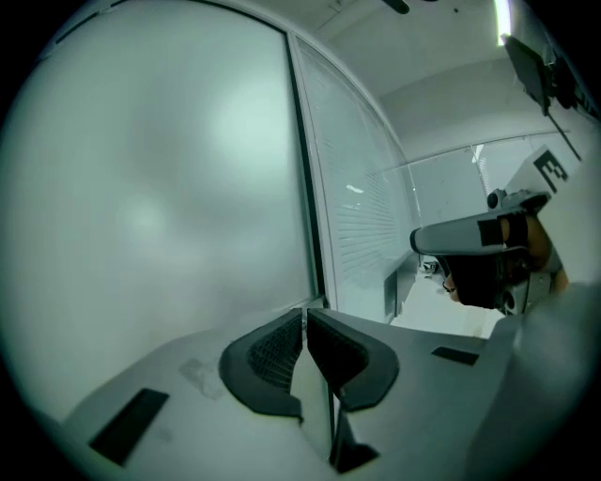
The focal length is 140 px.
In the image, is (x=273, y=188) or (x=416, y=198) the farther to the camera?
(x=416, y=198)

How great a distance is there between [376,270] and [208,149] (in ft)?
2.098

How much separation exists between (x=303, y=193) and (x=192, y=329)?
32.0 cm

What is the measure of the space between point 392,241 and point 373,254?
12.44 inches

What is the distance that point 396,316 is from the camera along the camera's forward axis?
0.551 meters

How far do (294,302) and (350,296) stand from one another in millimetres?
220

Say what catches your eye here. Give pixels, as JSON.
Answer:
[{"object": "frosted pane", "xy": [151, 189]}]

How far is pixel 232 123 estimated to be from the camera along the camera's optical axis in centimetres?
20.6

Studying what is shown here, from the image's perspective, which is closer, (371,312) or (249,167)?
(249,167)

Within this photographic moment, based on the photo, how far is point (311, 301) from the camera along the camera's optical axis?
0.284 metres

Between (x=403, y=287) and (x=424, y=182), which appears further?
(x=424, y=182)

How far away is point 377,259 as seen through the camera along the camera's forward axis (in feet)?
1.849

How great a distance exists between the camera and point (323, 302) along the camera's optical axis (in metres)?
0.285

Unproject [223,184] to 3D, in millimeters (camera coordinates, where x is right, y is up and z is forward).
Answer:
(-123, 87, 198)

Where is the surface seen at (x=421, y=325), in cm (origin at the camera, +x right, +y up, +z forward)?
(53.1, -38.4, 46.8)

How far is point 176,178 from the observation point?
15.1 centimetres

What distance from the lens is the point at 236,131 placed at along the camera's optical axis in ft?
0.694

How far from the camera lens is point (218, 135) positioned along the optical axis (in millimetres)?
190
